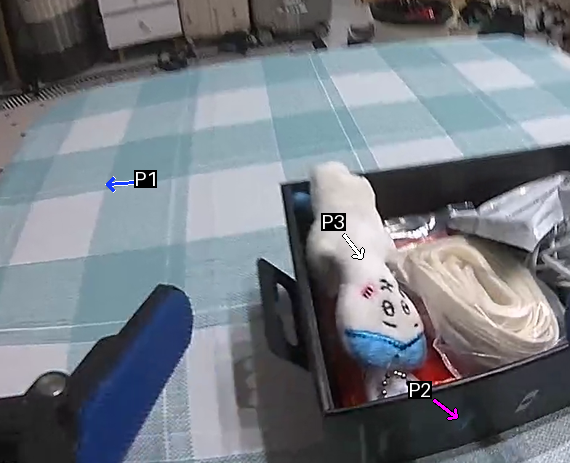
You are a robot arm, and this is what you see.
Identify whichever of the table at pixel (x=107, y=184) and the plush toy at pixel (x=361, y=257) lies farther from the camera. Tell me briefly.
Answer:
Looks like the table.
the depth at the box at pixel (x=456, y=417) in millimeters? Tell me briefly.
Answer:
I'd estimate 145 mm.
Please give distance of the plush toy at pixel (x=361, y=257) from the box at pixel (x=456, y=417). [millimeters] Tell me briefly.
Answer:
Close to 71 mm.
